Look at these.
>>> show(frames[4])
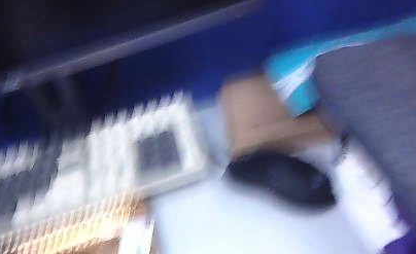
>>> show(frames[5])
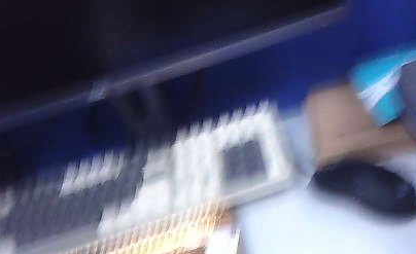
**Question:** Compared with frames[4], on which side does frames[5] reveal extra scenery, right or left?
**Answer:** Left

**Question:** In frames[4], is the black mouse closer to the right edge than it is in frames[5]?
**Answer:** No

